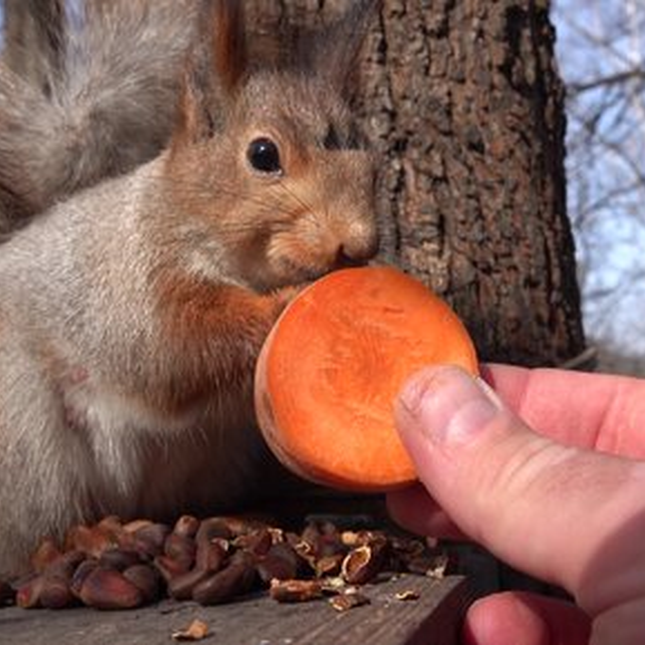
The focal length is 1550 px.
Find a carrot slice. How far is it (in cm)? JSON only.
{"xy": [351, 373], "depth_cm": 30.4}
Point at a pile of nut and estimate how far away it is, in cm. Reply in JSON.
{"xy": [201, 565], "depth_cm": 29.3}
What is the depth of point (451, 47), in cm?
40.7
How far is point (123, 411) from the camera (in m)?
0.372
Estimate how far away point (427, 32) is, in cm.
40.5
